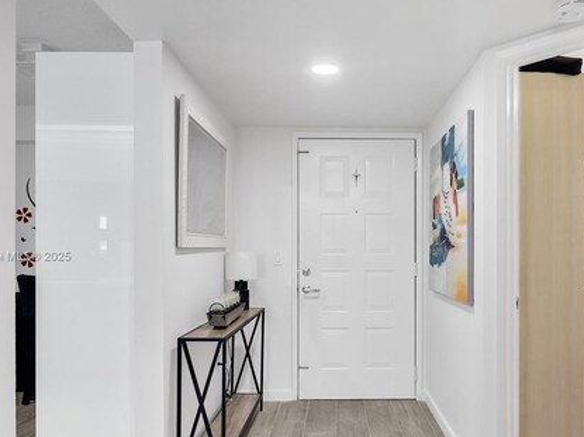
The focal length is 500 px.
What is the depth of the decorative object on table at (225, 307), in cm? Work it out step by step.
Edge pixels: (207, 323), (241, 300)
Real span ≈ 26.0 cm
Apparent span = sqrt((241 - 207)^2 + (323 - 300)^2) = 41 px
Depth = focal length * real span / apparent span = 500 * 26.0 / 41 = 317.1 cm
